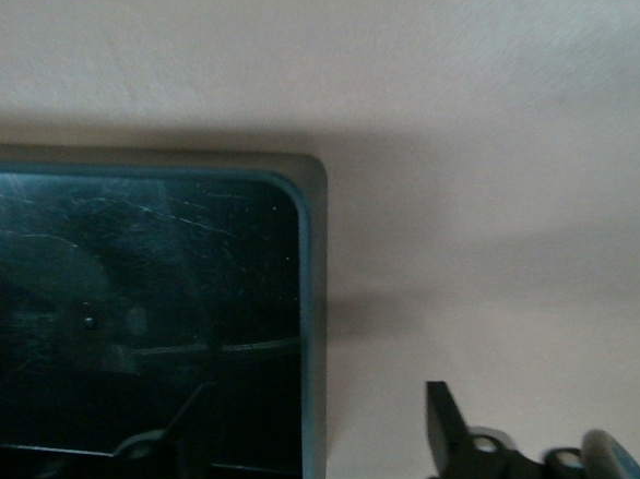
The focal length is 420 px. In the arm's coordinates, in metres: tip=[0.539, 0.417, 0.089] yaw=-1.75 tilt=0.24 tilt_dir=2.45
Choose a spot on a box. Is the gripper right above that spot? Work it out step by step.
Box: at (310, 338)
Spot straight below the gripper: (350, 295)
Gap right in the picture ≈ -0.007 m
Gap up in the picture ≈ 0.020 m, after correcting for the viewing angle (in raw pixels, the point is below the landing spot)
Picture right, in the arm's axes = (cos(yaw), sin(yaw)) = (cos(-1.75), sin(-1.75)) = (-0.178, -0.984)
Picture up, in the arm's axes = (-sin(yaw), cos(yaw)) = (0.984, -0.178)
Move = gap right × picture right + gap up × picture up = -0.007 × (-0.178, -0.984) + 0.020 × (0.984, -0.178) = (0.021, 0.003) m
New position = tip + move = (0.539, 0.417) + (0.021, 0.003) = (0.560, 0.420) m
Distance to move = √(0.021² + 0.003²) = 0.021 m
Lined up (within 0.02 m)? 0.021 ≥ 0.02, so no
